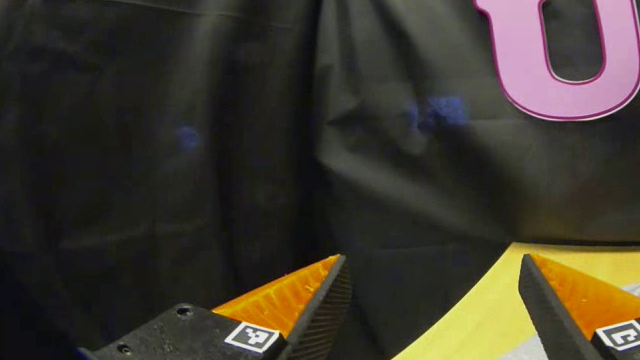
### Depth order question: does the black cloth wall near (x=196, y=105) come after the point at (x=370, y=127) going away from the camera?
nope

